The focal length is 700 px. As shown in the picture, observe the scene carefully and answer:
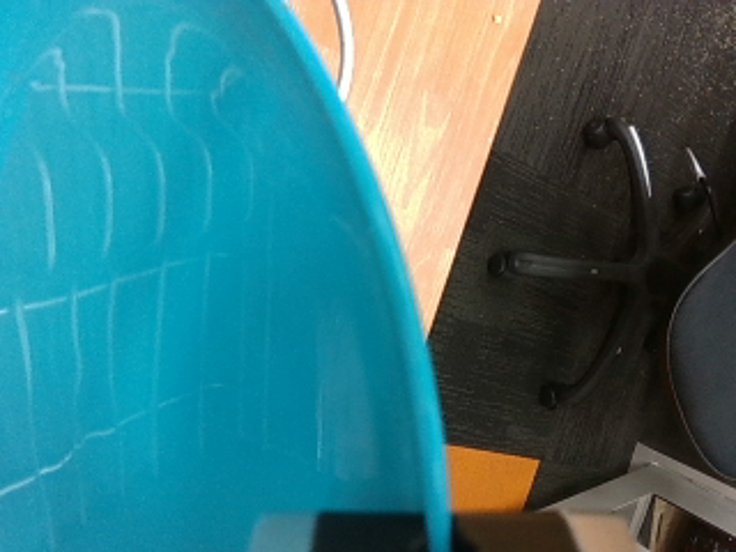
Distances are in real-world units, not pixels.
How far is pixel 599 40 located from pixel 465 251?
53.9 cm

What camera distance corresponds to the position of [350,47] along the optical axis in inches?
9.75

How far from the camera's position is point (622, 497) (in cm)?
171.2

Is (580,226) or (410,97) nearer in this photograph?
(410,97)

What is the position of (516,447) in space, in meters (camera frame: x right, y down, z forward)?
(0.316, 0.397, 1.632)

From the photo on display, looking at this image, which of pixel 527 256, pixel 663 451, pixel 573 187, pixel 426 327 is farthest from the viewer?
pixel 663 451

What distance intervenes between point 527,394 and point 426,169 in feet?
4.186

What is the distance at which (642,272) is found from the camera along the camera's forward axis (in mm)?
1486

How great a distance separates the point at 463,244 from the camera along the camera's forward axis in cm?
142.1

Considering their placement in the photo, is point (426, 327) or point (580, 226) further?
point (580, 226)

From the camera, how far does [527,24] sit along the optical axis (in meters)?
0.442

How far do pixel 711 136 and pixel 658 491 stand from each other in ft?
2.911

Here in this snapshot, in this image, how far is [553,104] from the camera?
4.826ft

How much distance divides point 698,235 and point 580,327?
0.330 meters

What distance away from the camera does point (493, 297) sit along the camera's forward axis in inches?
58.85

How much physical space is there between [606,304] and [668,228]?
26.3 centimetres

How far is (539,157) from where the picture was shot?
1.481 metres

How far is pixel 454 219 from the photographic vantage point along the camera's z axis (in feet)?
1.453

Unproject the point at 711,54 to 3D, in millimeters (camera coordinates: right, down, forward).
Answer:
(798, -532, 1705)

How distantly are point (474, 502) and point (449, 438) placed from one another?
19.5 cm

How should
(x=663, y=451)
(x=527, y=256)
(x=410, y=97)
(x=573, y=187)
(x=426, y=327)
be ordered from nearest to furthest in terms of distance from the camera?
(x=410, y=97)
(x=426, y=327)
(x=527, y=256)
(x=573, y=187)
(x=663, y=451)

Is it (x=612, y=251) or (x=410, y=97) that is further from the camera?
(x=612, y=251)

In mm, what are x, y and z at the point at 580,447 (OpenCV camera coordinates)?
(500, 427, 1758)
